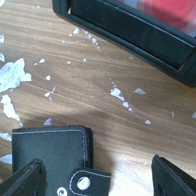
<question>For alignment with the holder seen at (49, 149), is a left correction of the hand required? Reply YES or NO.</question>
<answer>YES.</answer>
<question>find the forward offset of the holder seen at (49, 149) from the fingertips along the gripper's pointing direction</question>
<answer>Around 1.7 inches.</answer>
